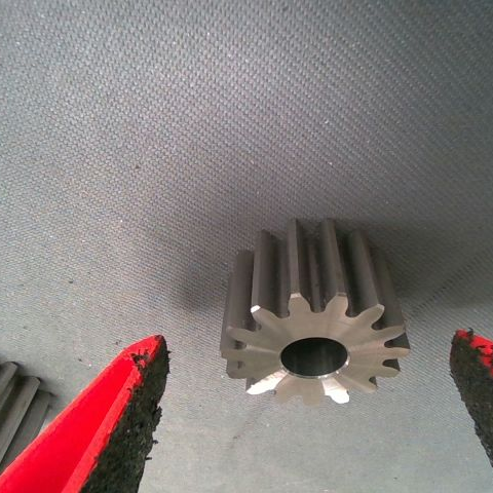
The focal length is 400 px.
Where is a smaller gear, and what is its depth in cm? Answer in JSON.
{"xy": [312, 319], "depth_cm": 7.9}
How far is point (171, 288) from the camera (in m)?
0.11
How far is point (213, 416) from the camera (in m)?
0.15
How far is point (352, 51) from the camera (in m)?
0.07
